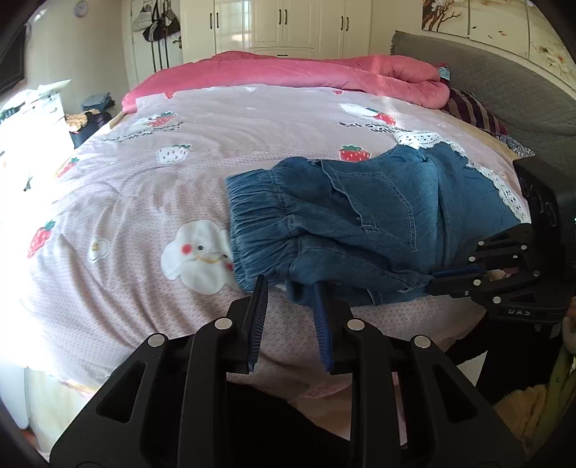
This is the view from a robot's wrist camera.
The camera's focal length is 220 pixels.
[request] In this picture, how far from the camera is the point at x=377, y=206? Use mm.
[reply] roughly 202 mm
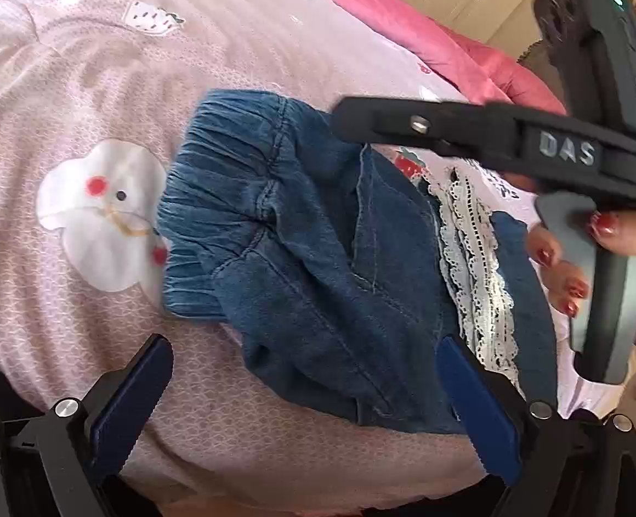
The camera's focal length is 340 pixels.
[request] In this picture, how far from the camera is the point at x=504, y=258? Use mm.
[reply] roughly 268 mm
